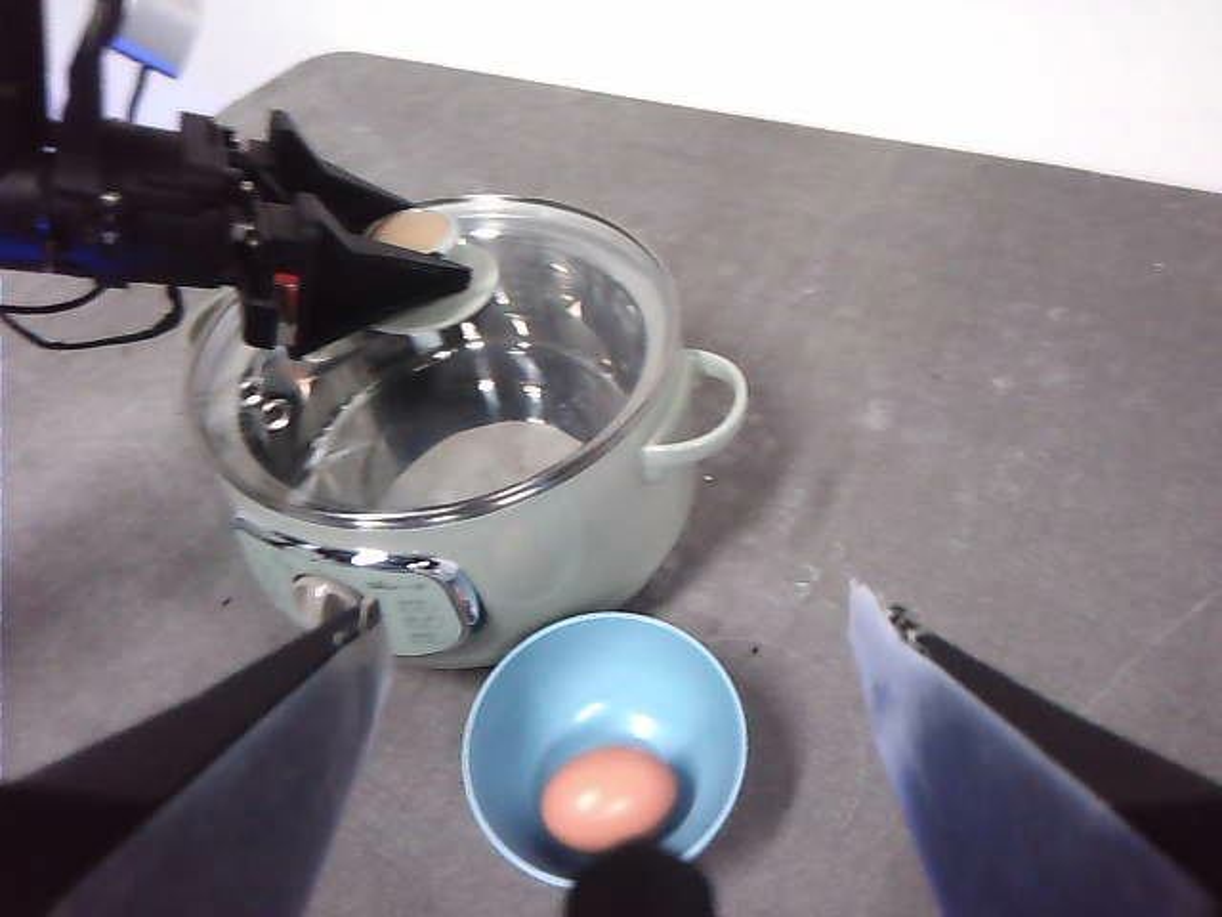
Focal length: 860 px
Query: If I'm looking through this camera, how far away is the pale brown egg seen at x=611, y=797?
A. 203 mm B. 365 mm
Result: B
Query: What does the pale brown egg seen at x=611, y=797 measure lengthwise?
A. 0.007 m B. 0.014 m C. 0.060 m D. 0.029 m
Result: C
